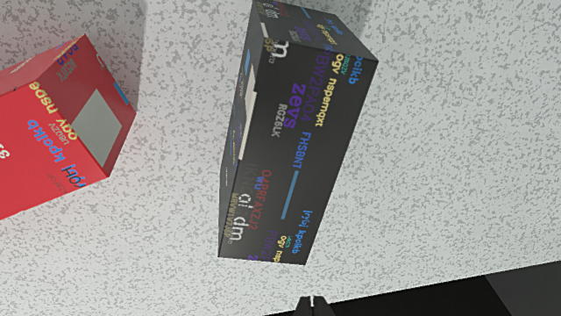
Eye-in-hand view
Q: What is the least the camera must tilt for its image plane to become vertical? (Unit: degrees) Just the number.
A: 58
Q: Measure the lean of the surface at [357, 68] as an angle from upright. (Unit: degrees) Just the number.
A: 90
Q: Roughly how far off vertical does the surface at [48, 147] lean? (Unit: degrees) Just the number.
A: 90
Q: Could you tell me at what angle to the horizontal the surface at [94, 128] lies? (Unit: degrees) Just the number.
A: 90
